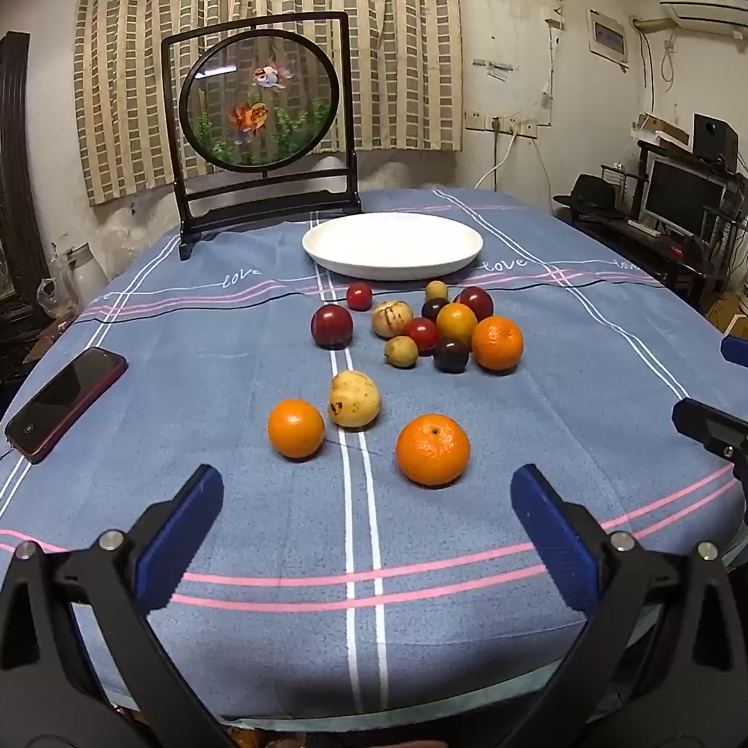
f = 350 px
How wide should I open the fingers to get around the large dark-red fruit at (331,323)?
around 37 mm

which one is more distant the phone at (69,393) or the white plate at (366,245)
the white plate

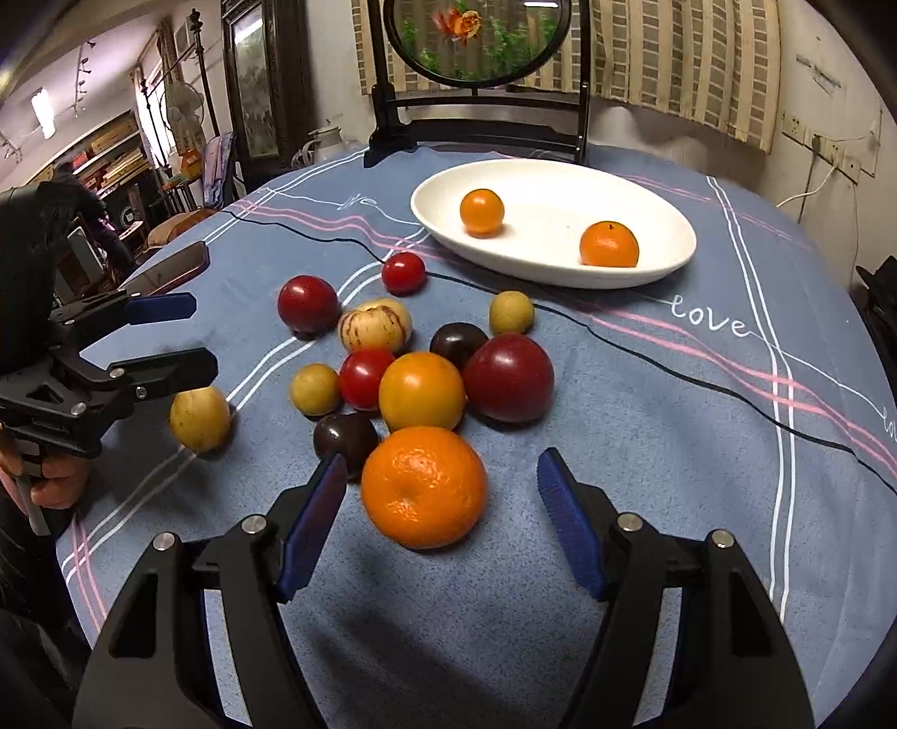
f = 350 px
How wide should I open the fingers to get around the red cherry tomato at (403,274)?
around 31 mm

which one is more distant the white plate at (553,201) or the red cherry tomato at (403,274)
the white plate

